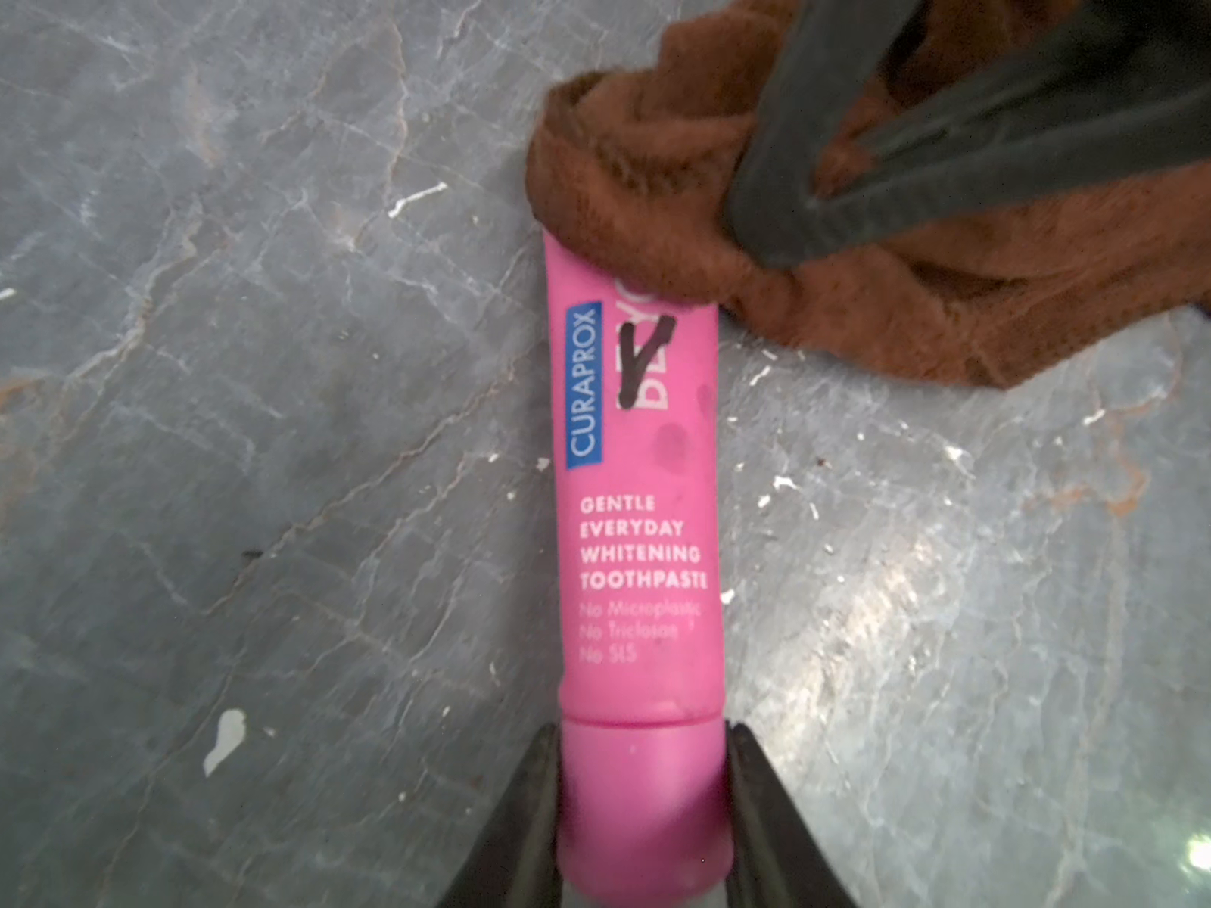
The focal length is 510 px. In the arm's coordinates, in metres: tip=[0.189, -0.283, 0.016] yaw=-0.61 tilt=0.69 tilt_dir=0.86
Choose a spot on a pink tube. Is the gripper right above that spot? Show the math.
Pink tube: at (643, 837)
Going straight down, the gripper lands at: (642, 745)
Gap right in the image ≈ -0.001 m
Gap up in the image ≈ -0.007 m
Image right, in the arm's axes = (cos(yaw), sin(yaw)) = (cos(-0.61), sin(-0.61)) = (0.820, -0.573)
Image up, in the arm's axes = (-sin(yaw), cos(yaw)) = (0.573, 0.820)
Move = gap right · image right + gap up · image up = -0.001 · (0.820, -0.573) + (-0.007) · (0.573, 0.820) = (-0.005, -0.005) m
Goal = tip + move = (0.189, -0.283) + (-0.005, -0.005) = (0.184, -0.288) m
Distance to move = √((-0.005)² + (-0.005)²) = 0.007 m
Lined up (within 0.02 m)? 0.007 < 0.02, so yes
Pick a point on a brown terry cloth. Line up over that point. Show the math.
Brown terry cloth: at (976, 297)
Going straight down, the gripper lands at: (642, 745)
Gap right in the image ≈ 0.074 m
Gap up in the image ≈ 0.086 m
Image right, in the arm's axes = (cos(yaw), sin(yaw)) = (cos(-0.61), sin(-0.61)) = (0.820, -0.573)
Image up, in the arm's axes = (-sin(yaw), cos(yaw)) = (0.573, 0.820)
Move = gap right · image right + gap up · image up = 0.074 · (0.820, -0.573) + 0.086 · (0.573, 0.820) = (0.110, 0.028) m
Goal = tip + move = (0.189, -0.283) + (0.110, 0.028) = (0.299, -0.255) m
Distance to move = √(0.110² + 0.028²) = 0.114 m
Lined up to begin with (within 0.02 m)? 0.114 ≥ 0.02, so no
